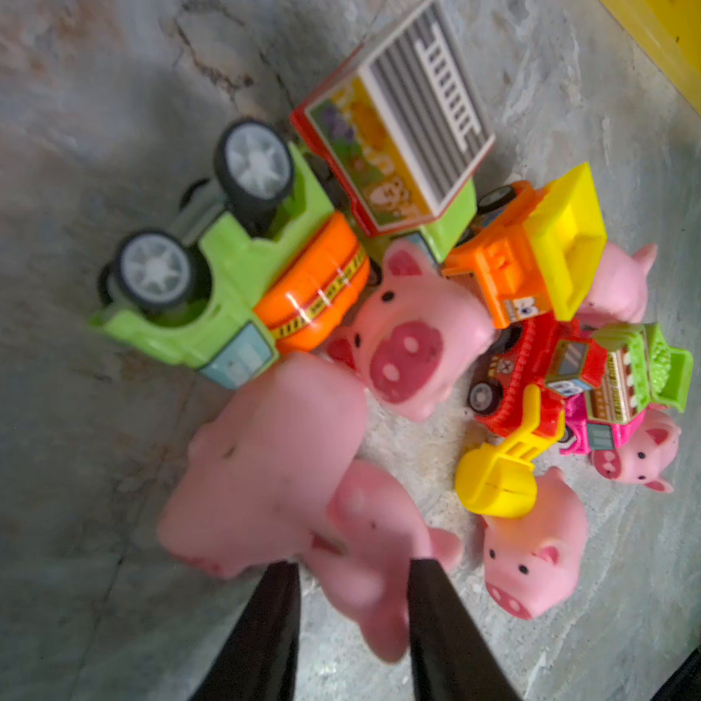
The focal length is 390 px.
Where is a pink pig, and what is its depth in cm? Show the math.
Pixel: (537, 544)
Endpoints: (486, 585), (585, 514)
Size in the image = √((585 − 486)² + (585 − 514)²) = 122 px
Physical size ≈ 4.3 cm
Distance = focal length × physical size / size in the image = 390 × 4.3 / 122 = 13.7 cm
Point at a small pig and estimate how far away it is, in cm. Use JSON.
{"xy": [638, 461], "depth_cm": 18.0}
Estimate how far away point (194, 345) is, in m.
0.063
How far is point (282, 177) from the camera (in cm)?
6.6
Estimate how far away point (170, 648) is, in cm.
9.1
